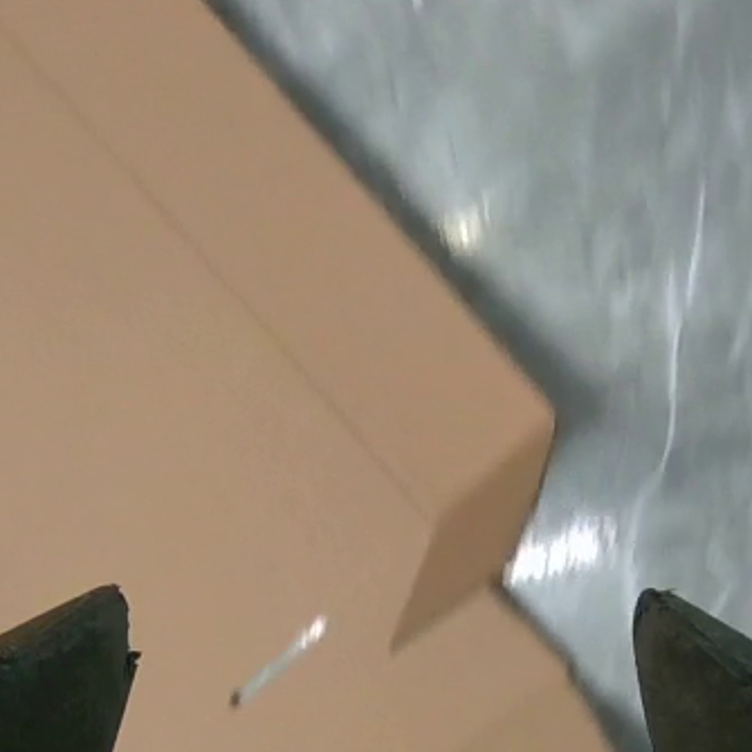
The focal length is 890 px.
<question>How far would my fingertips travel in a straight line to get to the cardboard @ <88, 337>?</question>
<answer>21.8 cm</answer>
